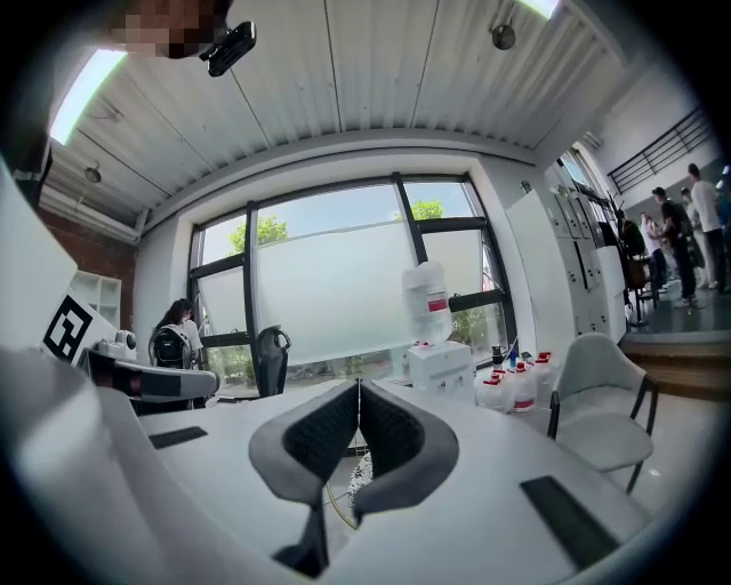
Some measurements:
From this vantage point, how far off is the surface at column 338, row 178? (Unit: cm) 161.8
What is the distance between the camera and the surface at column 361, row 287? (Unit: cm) 157.7
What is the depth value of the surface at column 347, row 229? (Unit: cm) 163.7
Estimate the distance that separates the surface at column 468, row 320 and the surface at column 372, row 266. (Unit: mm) 1124
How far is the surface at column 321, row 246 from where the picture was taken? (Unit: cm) 161.8
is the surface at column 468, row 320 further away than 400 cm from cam no
